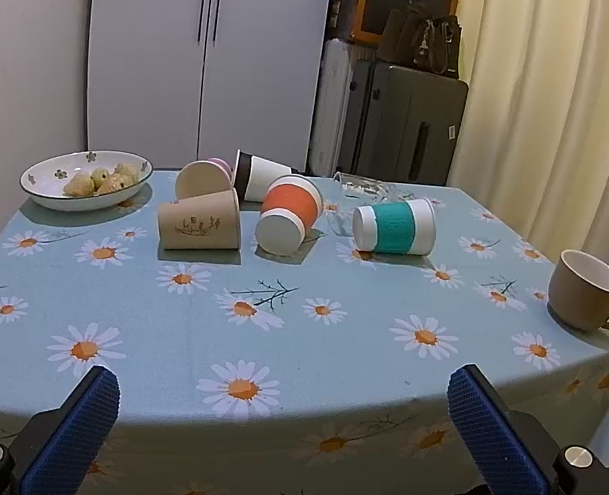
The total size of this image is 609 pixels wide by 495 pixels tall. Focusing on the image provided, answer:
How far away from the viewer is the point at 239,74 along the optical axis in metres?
1.612

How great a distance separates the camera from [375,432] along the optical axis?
30.6 cm

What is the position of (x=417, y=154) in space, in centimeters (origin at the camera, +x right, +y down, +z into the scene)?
(41.1, -33.5, 142.6)

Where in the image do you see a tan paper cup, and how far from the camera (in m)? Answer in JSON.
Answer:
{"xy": [198, 228], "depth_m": 0.420}

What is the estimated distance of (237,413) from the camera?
26.5 centimetres

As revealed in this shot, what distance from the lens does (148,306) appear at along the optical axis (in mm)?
353

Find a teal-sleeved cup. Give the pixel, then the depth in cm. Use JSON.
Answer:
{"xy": [393, 227], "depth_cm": 47.9}

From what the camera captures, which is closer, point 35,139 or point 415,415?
point 415,415

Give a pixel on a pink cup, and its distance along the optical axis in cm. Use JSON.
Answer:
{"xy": [203, 177], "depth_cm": 50.9}

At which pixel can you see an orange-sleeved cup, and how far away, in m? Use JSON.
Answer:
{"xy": [289, 213], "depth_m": 0.449}

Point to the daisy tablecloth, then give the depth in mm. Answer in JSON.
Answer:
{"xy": [217, 343], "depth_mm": 328}

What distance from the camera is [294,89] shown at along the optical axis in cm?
170.4

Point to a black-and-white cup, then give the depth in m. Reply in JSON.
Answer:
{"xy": [260, 176], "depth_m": 0.557}

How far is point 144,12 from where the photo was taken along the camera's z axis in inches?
54.18

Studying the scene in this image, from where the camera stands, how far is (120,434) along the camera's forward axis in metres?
0.240

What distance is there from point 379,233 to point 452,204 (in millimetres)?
314

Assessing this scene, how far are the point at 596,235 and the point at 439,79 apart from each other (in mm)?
755

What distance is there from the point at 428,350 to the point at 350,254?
0.579 ft

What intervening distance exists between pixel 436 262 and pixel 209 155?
4.739 ft

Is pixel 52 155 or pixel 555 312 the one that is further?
pixel 52 155

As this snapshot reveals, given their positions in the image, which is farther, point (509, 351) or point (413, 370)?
point (509, 351)

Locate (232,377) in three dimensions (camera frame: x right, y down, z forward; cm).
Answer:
(-5.4, 9.8, 29.7)

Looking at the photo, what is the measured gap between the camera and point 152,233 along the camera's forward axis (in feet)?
1.543
